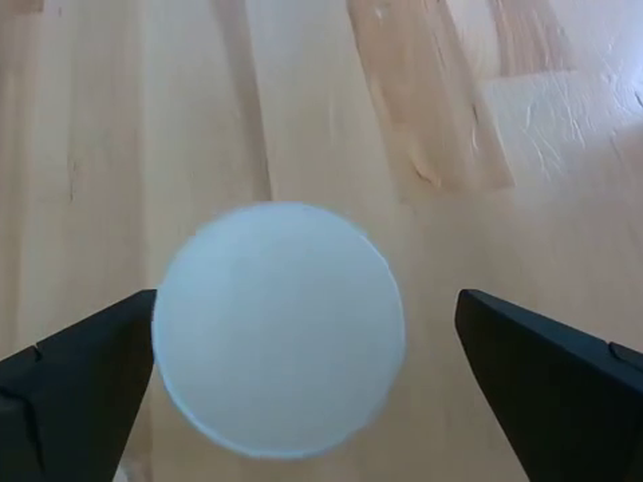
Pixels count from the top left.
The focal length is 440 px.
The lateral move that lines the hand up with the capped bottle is 1.1 centimetres to the left.
